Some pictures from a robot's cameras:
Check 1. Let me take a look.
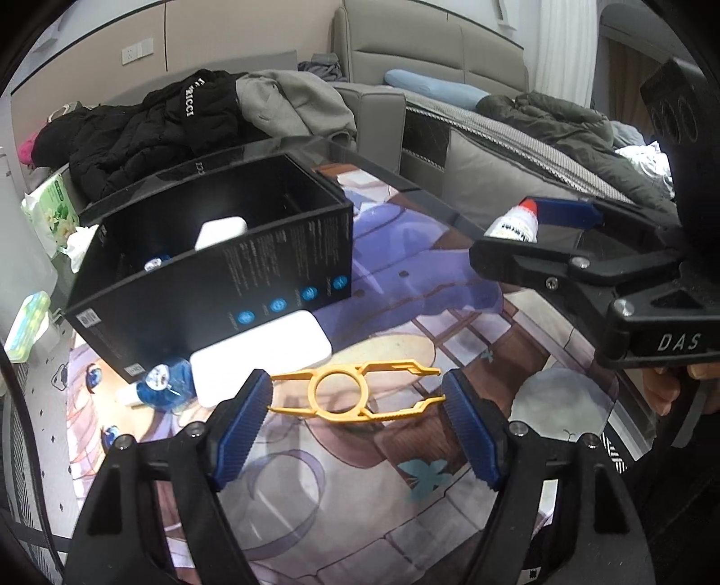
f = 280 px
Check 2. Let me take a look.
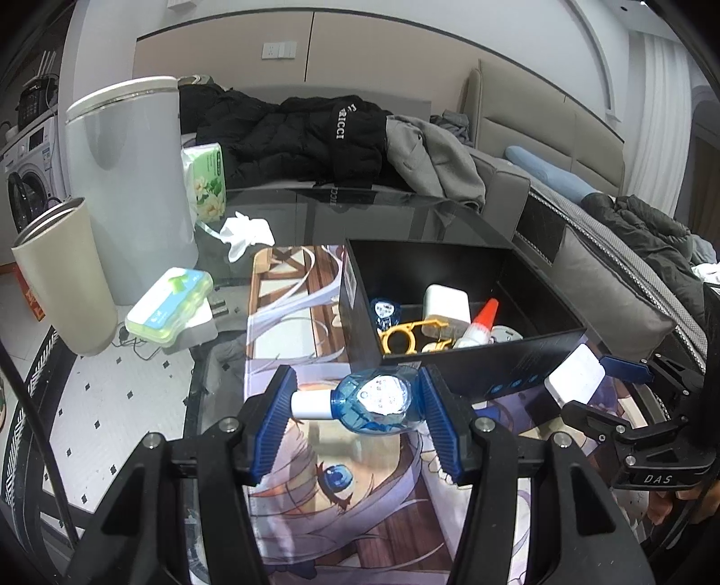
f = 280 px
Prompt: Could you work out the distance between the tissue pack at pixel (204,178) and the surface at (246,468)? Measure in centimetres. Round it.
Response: 39 centimetres

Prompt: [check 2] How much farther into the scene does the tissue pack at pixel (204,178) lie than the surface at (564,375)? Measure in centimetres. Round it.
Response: 16 centimetres

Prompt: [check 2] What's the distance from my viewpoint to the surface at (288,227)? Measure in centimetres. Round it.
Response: 39 centimetres

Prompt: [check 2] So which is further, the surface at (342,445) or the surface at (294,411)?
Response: the surface at (342,445)

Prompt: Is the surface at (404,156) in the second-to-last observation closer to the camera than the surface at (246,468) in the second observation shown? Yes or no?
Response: no

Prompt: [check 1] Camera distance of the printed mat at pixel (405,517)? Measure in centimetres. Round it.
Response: 10 centimetres

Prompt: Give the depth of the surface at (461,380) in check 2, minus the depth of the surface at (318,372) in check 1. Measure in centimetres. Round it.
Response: 3 centimetres

